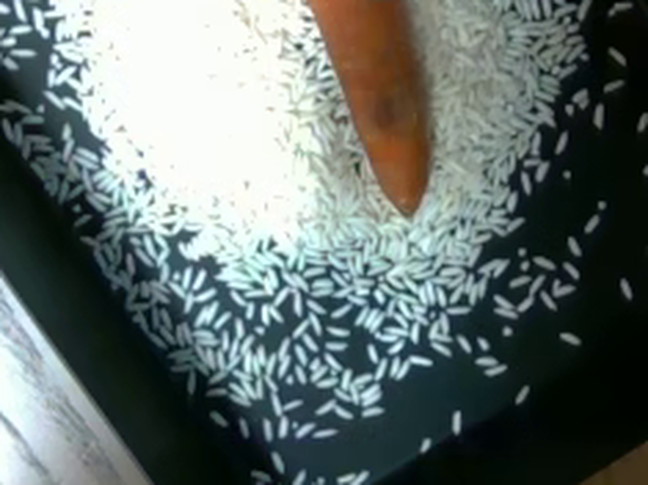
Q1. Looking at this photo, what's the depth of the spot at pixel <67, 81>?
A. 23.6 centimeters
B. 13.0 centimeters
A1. A.

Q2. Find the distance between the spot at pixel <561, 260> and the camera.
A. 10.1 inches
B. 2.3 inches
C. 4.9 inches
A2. A.

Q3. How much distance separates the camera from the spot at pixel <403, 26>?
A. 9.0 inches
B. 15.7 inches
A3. A.

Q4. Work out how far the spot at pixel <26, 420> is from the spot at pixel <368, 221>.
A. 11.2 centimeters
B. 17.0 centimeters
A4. A.

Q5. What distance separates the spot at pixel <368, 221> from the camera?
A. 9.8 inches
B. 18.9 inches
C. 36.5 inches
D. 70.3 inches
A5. A.

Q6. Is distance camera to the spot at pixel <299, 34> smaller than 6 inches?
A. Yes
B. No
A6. B.

